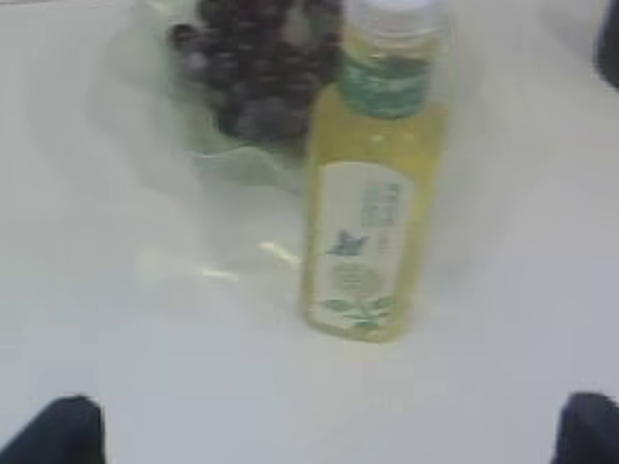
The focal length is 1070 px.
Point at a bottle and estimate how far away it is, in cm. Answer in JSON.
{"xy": [379, 123], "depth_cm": 46.8}
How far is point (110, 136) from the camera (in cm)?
66.6
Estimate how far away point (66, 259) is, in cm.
59.3
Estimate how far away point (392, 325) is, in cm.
55.5
